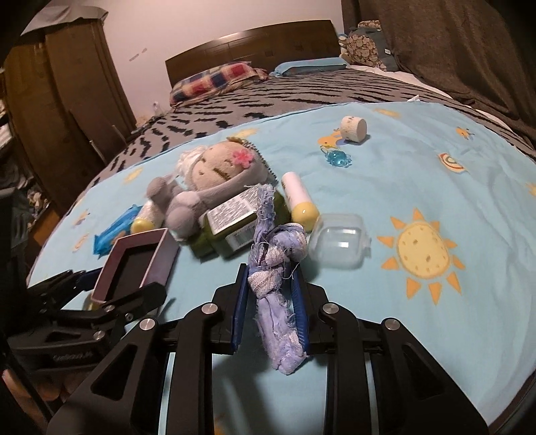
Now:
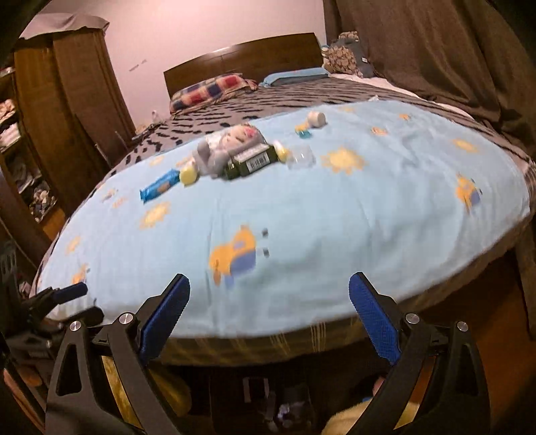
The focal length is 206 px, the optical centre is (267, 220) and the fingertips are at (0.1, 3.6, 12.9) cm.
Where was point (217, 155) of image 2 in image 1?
[178, 207]
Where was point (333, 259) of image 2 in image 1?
out of view
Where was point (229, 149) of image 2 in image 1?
[202, 191]
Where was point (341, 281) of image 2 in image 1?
out of view
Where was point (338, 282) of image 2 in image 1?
out of view
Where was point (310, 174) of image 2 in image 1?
[360, 290]
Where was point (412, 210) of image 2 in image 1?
out of view
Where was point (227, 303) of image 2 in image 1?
out of view
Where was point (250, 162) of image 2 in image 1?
[234, 234]
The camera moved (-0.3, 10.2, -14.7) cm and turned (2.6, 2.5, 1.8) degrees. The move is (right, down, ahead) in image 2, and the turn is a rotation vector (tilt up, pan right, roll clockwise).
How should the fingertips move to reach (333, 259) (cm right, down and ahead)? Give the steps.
In image 1: out of view, so can't triangulate
Depth by eye ≈ 17.0 cm
Right of the camera ≈ 5.7 cm
Down from the camera ≈ 3.4 cm
Offset = (right, down, depth) - fingertips = (5.7, 3.4, 17.0) - (0.1, 3.6, 12.9) = (5.6, -0.2, 4.1) cm
Between the fingers? no
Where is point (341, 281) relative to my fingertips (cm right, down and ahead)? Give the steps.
In image 1: out of view, so can't triangulate
Depth by eye ≈ 16.7 cm
Right of the camera ≈ 6.5 cm
Down from the camera ≈ 5.3 cm
Offset = (right, down, depth) - fingertips = (6.5, 5.3, 16.7) - (0.1, 3.6, 12.9) = (6.4, 1.7, 3.8) cm
Between the fingers? no
